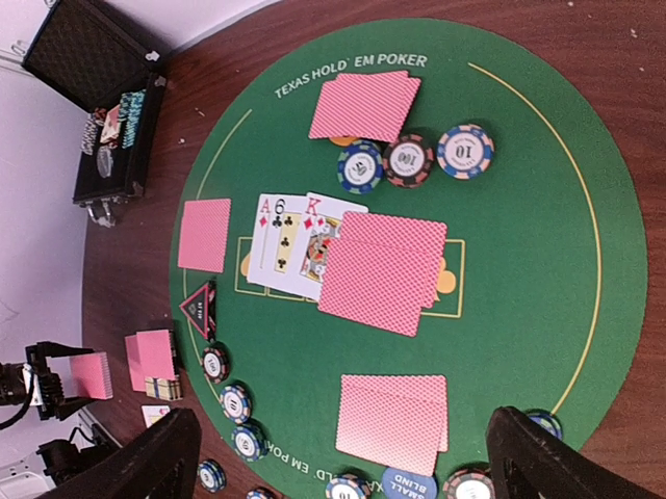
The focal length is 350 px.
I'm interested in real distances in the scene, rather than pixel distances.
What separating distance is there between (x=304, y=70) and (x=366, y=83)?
84 millimetres

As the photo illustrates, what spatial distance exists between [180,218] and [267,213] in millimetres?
152

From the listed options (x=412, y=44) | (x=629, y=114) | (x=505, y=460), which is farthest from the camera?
(x=412, y=44)

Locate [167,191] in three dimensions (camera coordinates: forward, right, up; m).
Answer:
(0.445, -0.236, 0.076)

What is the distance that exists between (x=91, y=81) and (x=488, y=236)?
2.358 ft

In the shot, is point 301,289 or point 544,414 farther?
point 301,289

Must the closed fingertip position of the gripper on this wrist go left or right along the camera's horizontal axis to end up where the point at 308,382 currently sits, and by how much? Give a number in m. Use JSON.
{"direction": "left", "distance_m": 0.028}

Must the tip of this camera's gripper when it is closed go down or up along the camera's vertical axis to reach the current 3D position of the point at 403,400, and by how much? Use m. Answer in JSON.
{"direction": "down", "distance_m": 0.065}

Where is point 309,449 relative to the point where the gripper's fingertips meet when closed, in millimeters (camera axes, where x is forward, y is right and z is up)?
(200, -28, -135)

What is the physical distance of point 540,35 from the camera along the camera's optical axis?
21.8 cm

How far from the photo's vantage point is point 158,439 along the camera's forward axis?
0.241 ft

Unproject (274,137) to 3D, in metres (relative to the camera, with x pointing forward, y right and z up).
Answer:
(0.344, -0.065, 0.111)

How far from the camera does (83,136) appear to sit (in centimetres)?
58.3

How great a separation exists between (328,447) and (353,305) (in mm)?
135

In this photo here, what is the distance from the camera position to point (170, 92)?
0.481 m

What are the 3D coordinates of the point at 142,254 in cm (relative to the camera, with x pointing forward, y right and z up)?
(46.8, -29.0, -1.1)

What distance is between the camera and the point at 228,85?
0.400 m

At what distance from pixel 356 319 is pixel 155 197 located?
358 millimetres

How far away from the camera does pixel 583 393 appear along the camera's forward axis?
186mm

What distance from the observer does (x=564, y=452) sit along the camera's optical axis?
0.200 ft

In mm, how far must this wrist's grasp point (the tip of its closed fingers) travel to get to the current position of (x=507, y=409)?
49

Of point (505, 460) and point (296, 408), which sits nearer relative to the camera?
point (505, 460)

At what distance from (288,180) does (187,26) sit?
1.235ft

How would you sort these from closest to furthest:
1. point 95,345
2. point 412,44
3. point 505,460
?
1. point 505,460
2. point 412,44
3. point 95,345

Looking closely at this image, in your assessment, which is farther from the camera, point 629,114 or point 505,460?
point 629,114

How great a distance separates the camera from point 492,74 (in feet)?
0.776

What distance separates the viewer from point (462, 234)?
0.243 metres
